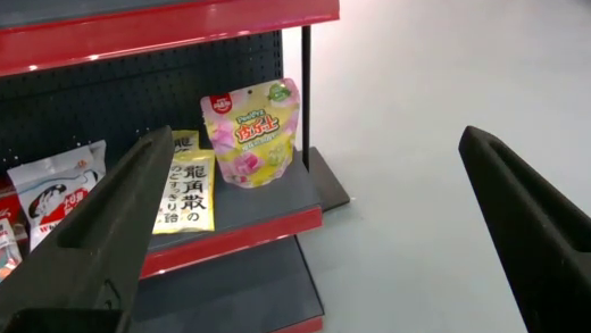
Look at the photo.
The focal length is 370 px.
Who is nearer to the camera, the spot at (271, 279) or the spot at (455, 3)?
the spot at (271, 279)
distance from the spot at (277, 189) to the spot at (455, 3), in cm?
roughly 230.8 cm
Who is nearer to the camera, the spot at (508, 101) or the spot at (200, 56)?
the spot at (200, 56)
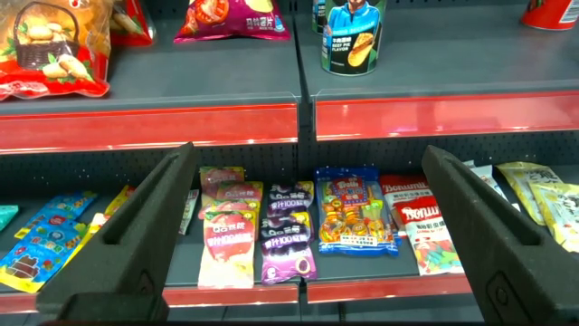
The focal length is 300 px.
Who is nearer to the camera, the spot at (17, 239) or the spot at (478, 67)?
the spot at (478, 67)
distance from the spot at (522, 180) to the spot at (17, 239), in cm?
roughly 123.8 cm
Who is nearer to the camera, the spot at (83, 109) or the spot at (216, 29)?
the spot at (83, 109)
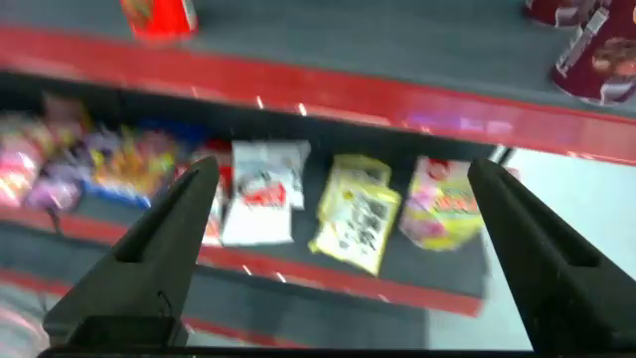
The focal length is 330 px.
Who is nearer to the camera, the spot at (507, 323) or the spot at (28, 150)?
the spot at (28, 150)
distance from the spot at (499, 304) to the spot at (366, 221), in cm?
roughly 76.0 cm
Who is nearer to the camera, the spot at (416, 99) or the spot at (366, 221)?
the spot at (416, 99)
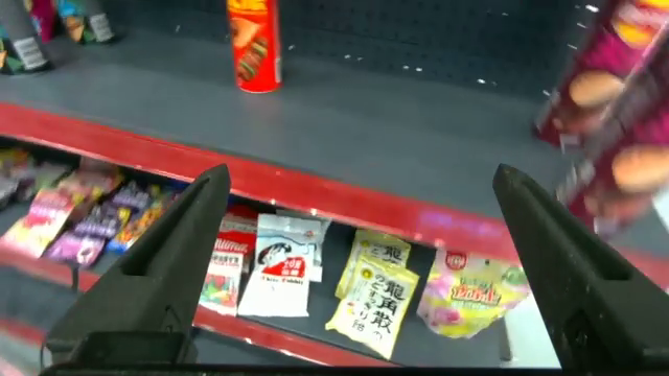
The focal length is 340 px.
Who is nearer to the camera, the spot at (397, 166) or the spot at (423, 104)?
the spot at (397, 166)
distance from the spot at (240, 349) to the spot at (159, 261), in cm?
roughly 101.2 cm
Who is nearer to the camera, the spot at (240, 349) or the spot at (159, 261)?
the spot at (159, 261)
